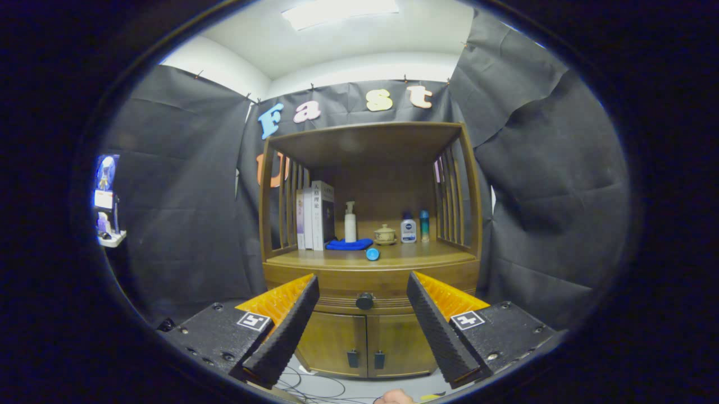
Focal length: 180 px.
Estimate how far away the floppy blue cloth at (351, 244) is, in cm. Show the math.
Physical size ≈ 15.5 cm
Edge pixels: (327, 244), (371, 244)
Apparent size = 371 − 327 = 44 px
Distance from the camera = focal length × physical size / apparent size = 180 × 15.5 / 44 = 63.4 cm
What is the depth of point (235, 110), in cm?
103.6
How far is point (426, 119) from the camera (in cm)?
110.8
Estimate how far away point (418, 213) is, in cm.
72.1
